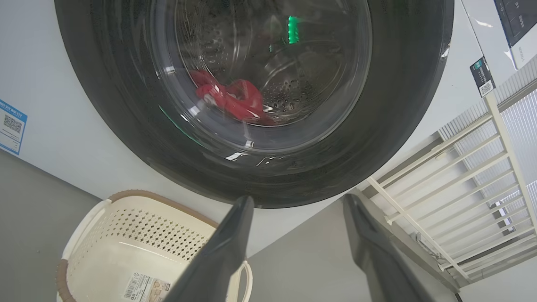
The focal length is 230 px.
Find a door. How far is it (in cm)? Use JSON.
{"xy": [400, 117], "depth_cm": 33.3}
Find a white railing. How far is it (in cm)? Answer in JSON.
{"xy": [488, 165], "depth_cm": 148.9}
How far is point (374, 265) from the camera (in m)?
0.069
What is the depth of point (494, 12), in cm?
30.4
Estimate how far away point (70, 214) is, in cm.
41.4
